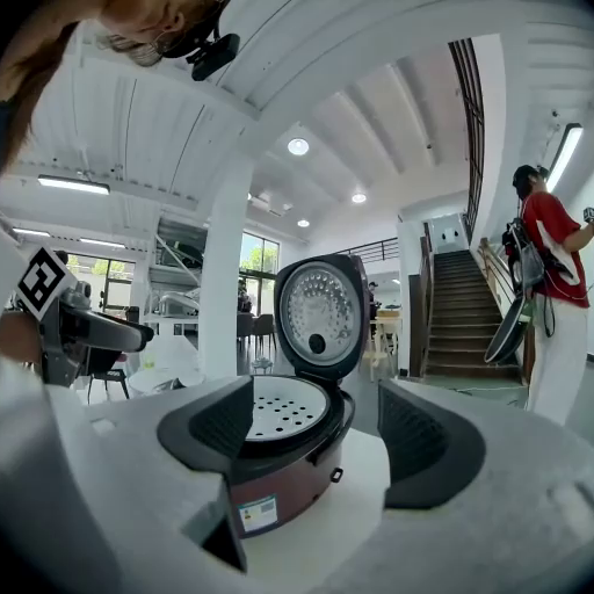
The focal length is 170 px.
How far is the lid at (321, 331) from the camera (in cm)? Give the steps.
Physical size ≈ 26.5 cm
Edge pixels: (321, 256), (321, 377)
Size in pixels = 377 - 256 = 121 px
Distance from the camera = focal length · physical size / size in pixels = 170 · 26.5 / 121 = 37.2 cm
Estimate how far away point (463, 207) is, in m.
4.330
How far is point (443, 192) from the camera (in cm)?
454.9
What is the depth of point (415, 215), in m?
5.365
